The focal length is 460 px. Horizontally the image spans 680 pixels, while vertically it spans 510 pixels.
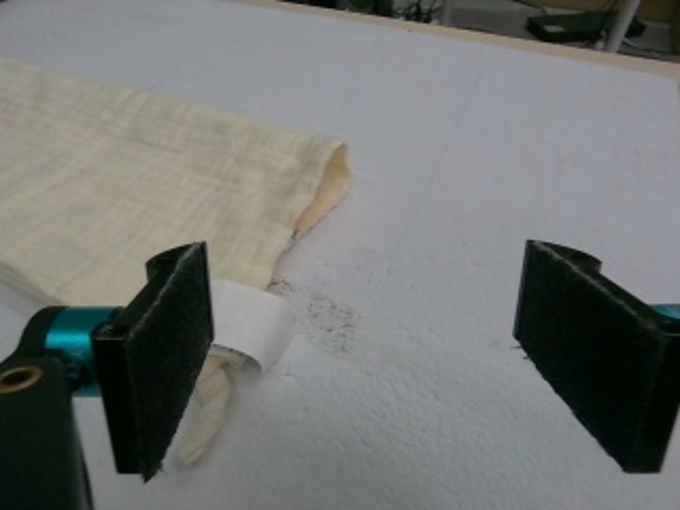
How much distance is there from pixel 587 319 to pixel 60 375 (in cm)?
8.4

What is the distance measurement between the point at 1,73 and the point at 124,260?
8.92 inches

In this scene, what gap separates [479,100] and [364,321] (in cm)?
19.6

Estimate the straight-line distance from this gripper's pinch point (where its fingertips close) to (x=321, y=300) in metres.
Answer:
0.082

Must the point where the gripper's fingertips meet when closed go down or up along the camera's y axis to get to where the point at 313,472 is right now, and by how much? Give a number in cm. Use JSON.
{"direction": "down", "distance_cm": 6.1}

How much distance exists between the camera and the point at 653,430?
7.0 centimetres

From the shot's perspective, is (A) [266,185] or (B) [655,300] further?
(A) [266,185]

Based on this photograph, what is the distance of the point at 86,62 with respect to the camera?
1.138ft

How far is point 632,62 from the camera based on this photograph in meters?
0.366

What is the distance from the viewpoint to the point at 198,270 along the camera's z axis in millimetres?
101

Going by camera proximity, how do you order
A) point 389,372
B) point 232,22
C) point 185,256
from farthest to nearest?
point 232,22
point 389,372
point 185,256

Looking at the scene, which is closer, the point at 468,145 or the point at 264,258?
the point at 264,258

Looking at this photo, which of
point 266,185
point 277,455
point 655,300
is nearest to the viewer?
point 277,455

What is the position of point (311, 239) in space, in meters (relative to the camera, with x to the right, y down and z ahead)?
(-0.014, -0.008, 0.218)

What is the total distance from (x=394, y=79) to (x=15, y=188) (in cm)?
24.7

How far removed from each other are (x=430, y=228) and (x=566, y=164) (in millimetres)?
99

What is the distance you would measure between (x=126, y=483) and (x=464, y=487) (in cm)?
10.7

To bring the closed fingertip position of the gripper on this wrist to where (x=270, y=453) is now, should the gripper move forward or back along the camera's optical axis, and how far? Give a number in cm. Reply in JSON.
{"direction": "forward", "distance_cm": 3.7}

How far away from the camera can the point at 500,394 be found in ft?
0.549

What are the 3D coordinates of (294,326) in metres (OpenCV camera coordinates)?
(-0.018, 0.028, 0.184)

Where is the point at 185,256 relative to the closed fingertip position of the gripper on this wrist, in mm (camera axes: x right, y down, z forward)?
(-35, -8, -19)

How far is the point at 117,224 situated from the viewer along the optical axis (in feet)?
0.727

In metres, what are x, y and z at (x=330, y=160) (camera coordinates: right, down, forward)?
(-0.005, -0.046, 0.226)

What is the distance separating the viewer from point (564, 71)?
13.42 inches

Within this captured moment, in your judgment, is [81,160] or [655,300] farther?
[81,160]

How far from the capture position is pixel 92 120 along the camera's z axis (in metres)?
0.285

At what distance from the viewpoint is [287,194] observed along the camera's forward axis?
0.728 feet
